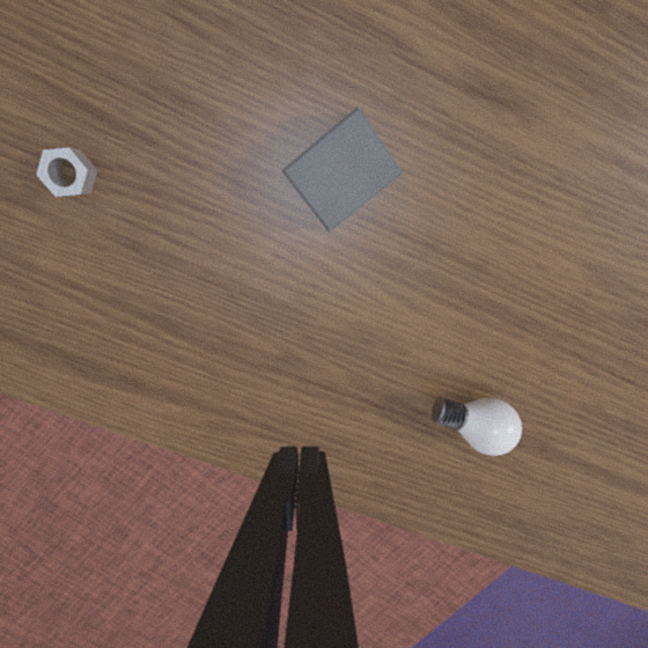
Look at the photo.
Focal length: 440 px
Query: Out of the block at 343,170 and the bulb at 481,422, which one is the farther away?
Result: The bulb.
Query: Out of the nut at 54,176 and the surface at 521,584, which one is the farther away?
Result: The surface at 521,584.
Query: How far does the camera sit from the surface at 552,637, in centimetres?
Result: 138.1 cm.
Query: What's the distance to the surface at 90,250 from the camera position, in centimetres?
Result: 21.4 cm.
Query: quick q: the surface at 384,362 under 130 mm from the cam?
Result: No.
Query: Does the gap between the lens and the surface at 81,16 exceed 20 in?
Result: No.
